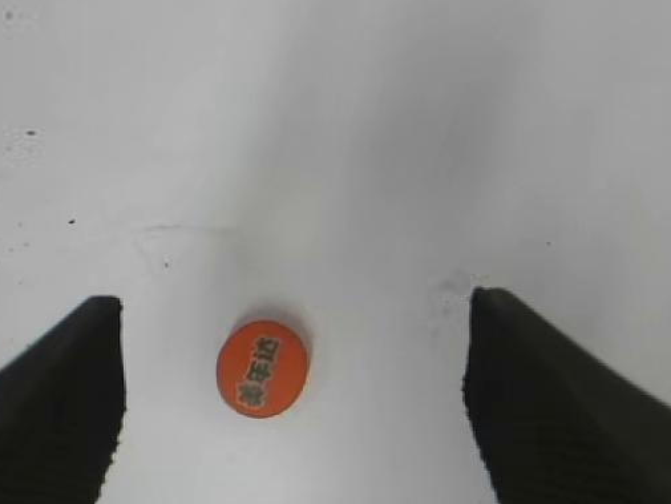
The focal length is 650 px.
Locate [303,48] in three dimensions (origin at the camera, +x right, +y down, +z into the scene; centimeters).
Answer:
(-1.1, -7.0, 21.9)

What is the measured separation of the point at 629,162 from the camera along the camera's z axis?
0.716ft

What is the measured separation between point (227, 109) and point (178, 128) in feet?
0.06

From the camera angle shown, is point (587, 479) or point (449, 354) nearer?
point (587, 479)

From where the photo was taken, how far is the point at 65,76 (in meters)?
0.22

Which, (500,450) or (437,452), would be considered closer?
(500,450)

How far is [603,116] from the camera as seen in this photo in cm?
21.9

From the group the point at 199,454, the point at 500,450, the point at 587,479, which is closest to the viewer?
the point at 587,479

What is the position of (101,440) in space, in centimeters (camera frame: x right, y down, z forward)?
(-3.9, 3.1, 10.9)

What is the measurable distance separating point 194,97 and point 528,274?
126 millimetres

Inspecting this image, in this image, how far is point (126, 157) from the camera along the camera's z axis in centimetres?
21.9

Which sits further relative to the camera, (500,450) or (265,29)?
(265,29)

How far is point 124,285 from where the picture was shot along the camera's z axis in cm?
21.8

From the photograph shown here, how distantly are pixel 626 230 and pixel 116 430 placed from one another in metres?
0.17

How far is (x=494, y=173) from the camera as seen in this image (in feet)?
0.72

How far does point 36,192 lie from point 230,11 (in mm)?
91

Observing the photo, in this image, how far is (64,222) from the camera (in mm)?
219

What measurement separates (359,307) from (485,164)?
64 millimetres

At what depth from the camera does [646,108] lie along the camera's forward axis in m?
0.22

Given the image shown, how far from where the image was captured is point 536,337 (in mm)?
101

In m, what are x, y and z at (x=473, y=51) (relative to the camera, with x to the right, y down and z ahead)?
(0.047, -0.068, 0.219)

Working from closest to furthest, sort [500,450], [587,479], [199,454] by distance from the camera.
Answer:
[587,479]
[500,450]
[199,454]

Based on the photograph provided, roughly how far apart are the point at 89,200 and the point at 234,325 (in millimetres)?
65
